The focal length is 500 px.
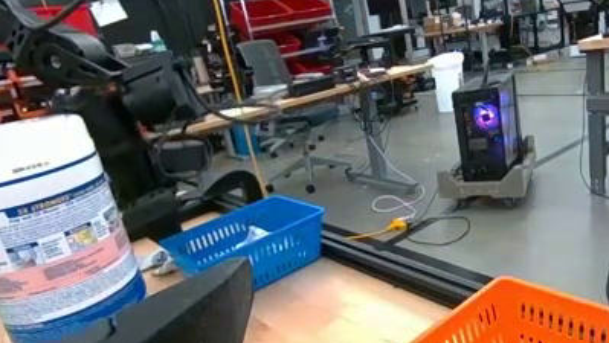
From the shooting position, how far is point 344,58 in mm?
3576

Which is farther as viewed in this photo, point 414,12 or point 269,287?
point 414,12

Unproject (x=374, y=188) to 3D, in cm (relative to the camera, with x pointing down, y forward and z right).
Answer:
(10.5, 303.3, 44.1)

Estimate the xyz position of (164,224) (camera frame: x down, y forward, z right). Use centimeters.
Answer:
(6.3, 61.0, -16.1)

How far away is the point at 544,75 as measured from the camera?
14.894 ft

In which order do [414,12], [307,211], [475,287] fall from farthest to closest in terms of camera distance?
[414,12] > [307,211] > [475,287]

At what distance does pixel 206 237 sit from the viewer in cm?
58.5

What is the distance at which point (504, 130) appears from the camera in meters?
2.33

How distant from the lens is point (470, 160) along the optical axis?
8.017 feet

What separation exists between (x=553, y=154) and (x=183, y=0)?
111.63 inches

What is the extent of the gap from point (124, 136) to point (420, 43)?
4281mm

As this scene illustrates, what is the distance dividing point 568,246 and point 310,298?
1.77 meters

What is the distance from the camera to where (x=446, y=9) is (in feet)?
14.38

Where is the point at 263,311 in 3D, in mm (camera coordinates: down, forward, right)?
(134, 479, -38)

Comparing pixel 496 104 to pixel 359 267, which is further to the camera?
pixel 496 104

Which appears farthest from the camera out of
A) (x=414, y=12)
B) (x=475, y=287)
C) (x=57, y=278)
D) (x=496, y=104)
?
(x=414, y=12)

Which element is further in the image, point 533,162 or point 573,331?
point 533,162

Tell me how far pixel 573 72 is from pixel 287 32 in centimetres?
275.9

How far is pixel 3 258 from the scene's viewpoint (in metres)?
0.33

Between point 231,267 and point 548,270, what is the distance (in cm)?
193.4

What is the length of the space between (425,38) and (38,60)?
14.281 ft

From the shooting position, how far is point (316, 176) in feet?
11.51

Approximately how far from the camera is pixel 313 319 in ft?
1.47
